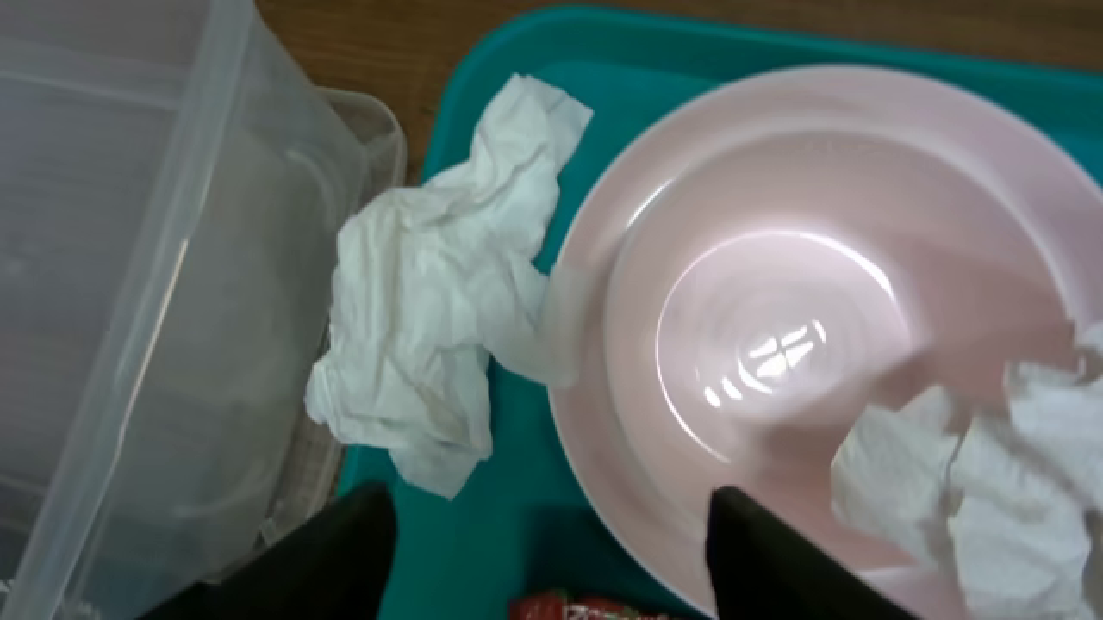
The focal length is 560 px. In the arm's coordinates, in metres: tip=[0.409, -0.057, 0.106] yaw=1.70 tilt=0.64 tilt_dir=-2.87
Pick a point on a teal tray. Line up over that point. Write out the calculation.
Teal tray: pixel (495, 545)
Where the gripper would land: (575, 464)
Error right in the picture: about -0.029 m
Error up in the picture: about -0.031 m
Picture right, in the arm's axes = (cos(yaw), sin(yaw)) = (cos(1.70), sin(1.70)) = (-0.129, 0.992)
Picture up, in the arm's axes = (-sin(yaw), cos(yaw)) = (-0.992, -0.129)
Move = error right * picture right + error up * picture up = -0.029 * (-0.129, 0.992) + (-0.031) * (-0.992, -0.129) = (0.034, -0.025) m
Goal = tip + move = (0.409, -0.057) + (0.034, -0.025) = (0.443, -0.082) m
Length of the move = sqrt(0.034^2 + (-0.025)^2) = 0.042 m
Already lined up (within 0.02 m)? 0.042 >= 0.02, so no
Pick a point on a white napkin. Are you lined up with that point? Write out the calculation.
White napkin: pixel (438, 281)
Where the gripper would land: (575, 464)
Error right in the picture: about -0.045 m
Error up in the picture: about 0.057 m
Picture right, in the arm's axes = (cos(yaw), sin(yaw)) = (cos(1.70), sin(1.70)) = (-0.129, 0.992)
Picture up, in the arm's axes = (-sin(yaw), cos(yaw)) = (-0.992, -0.129)
Move = error right * picture right + error up * picture up = -0.045 * (-0.129, 0.992) + 0.057 * (-0.992, -0.129) = (-0.051, -0.052) m
Goal = tip + move = (0.409, -0.057) + (-0.051, -0.052) = (0.358, -0.109) m
Length of the move = sqrt((-0.051)^2 + (-0.052)^2) = 0.073 m
Lined up (within 0.02 m)? 0.073 >= 0.02, so no
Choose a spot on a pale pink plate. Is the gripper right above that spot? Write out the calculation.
Pale pink plate: pixel (845, 224)
Where the gripper would land: (575, 464)
Error right in the picture: about 0.091 m
Error up in the picture: about 0.079 m
Picture right, in the arm's axes = (cos(yaw), sin(yaw)) = (cos(1.70), sin(1.70)) = (-0.129, 0.992)
Picture up, in the arm's axes = (-sin(yaw), cos(yaw)) = (-0.992, -0.129)
Move = error right * picture right + error up * picture up = 0.091 * (-0.129, 0.992) + 0.079 * (-0.992, -0.129) = (-0.090, 0.080) m
Goal = tip + move = (0.409, -0.057) + (-0.090, 0.080) = (0.319, 0.023) m
Length of the move = sqrt((-0.090)^2 + 0.080^2) = 0.120 m
Lined up (within 0.02 m)? 0.120 >= 0.02, so no
